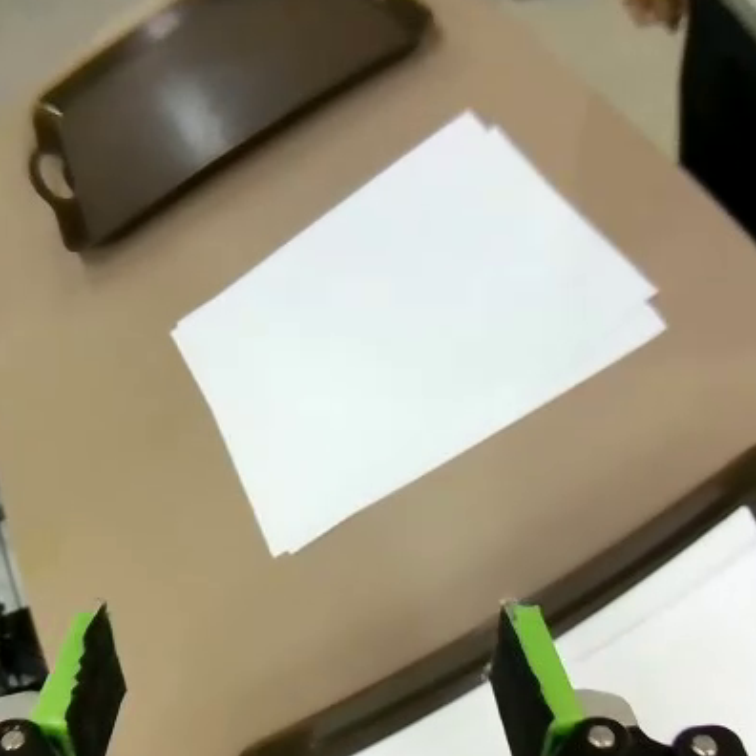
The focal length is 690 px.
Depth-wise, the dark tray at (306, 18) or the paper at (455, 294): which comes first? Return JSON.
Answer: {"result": "paper"}
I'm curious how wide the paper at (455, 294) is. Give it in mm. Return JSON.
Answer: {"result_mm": 295}
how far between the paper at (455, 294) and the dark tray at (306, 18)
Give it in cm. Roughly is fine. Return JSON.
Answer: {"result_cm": 36}
